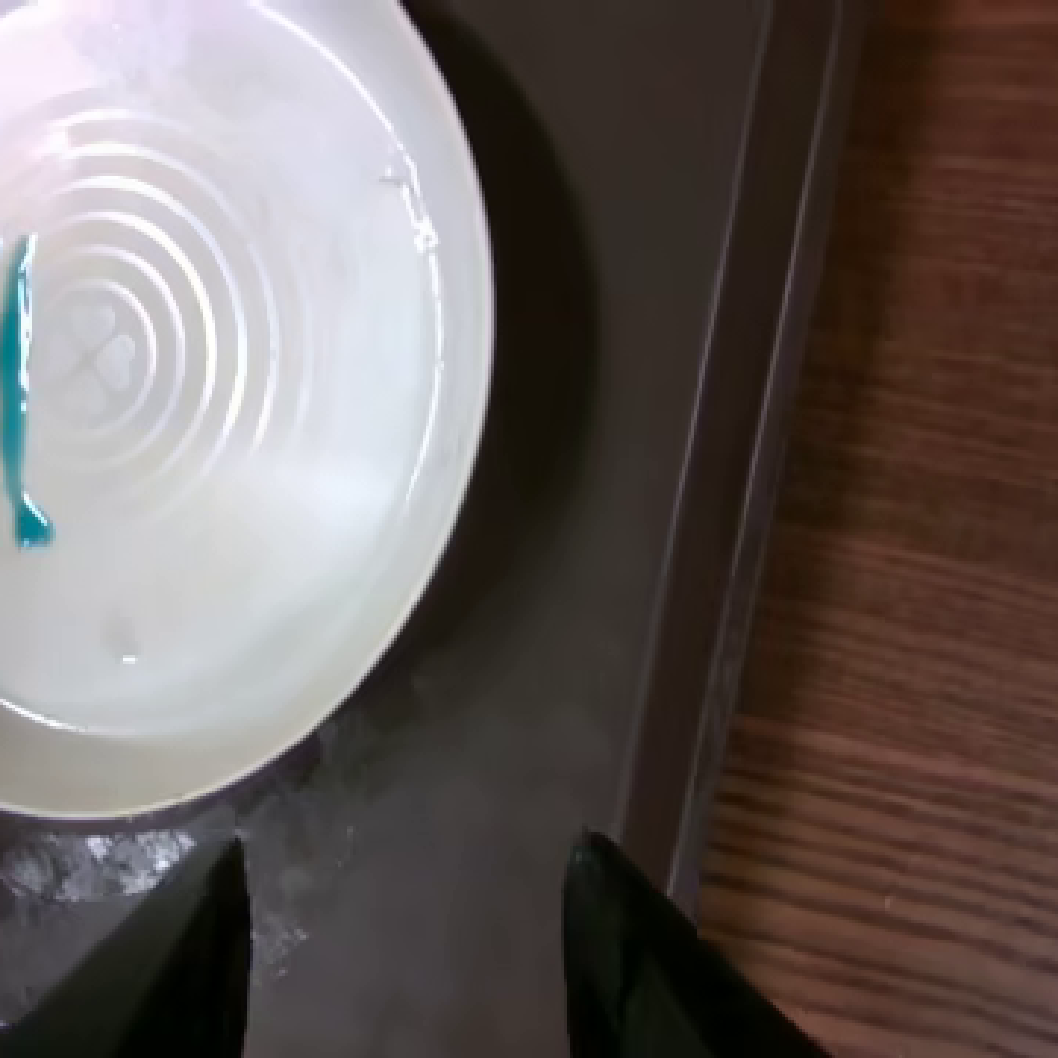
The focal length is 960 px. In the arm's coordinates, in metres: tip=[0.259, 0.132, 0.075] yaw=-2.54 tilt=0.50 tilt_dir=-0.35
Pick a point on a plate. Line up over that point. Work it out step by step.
Plate: pixel (98, 321)
Going straight down, the gripper lands at: (548, 705)
Offset right in the picture ≈ -0.095 m
Offset up in the picture ≈ 0.075 m
Picture right, in the arm's axes = (cos(yaw), sin(yaw)) = (cos(-2.54), sin(-2.54)) = (-0.824, -0.566)
Picture up, in the arm's axes = (-sin(yaw), cos(yaw)) = (0.566, -0.824)
Move = offset right × picture right + offset up × picture up = -0.095 × (-0.824, -0.566) + 0.075 × (0.566, -0.824) = (0.121, -0.008) m
Goal = tip + move = (0.259, 0.132) + (0.121, -0.008) = (0.380, 0.124) m
Length of the move = √(0.121² + (-0.008)²) = 0.121 m
Already lined up (within 0.02 m)? 0.121 ≥ 0.02, so no
